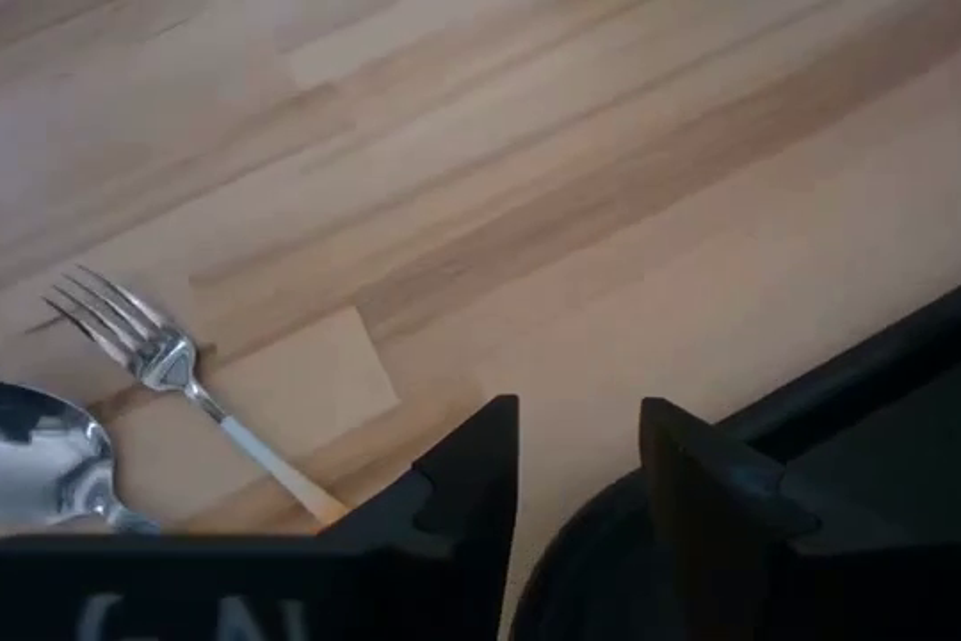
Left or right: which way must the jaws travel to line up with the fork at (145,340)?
left
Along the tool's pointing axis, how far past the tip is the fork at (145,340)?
9.4 centimeters
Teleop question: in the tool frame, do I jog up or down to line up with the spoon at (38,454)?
down
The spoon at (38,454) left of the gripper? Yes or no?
yes
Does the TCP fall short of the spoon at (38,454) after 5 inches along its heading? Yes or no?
no
